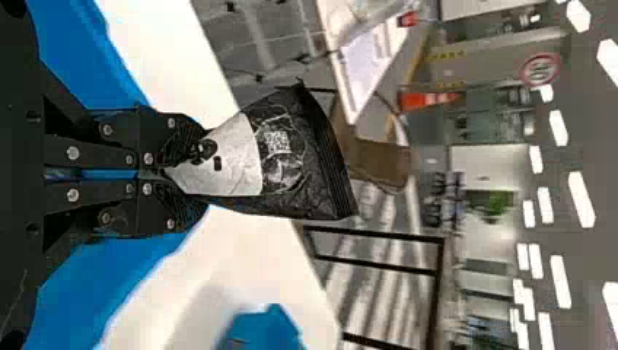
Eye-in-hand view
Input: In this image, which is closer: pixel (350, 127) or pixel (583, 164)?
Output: pixel (350, 127)
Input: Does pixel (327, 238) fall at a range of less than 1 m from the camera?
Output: nope
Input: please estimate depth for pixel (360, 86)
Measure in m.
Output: 1.19
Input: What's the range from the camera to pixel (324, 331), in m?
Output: 0.81
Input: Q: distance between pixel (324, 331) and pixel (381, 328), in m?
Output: 3.59
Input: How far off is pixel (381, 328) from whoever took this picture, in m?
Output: 3.93
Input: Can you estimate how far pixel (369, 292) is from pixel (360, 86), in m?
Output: 2.95
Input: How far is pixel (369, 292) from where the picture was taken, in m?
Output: 3.57
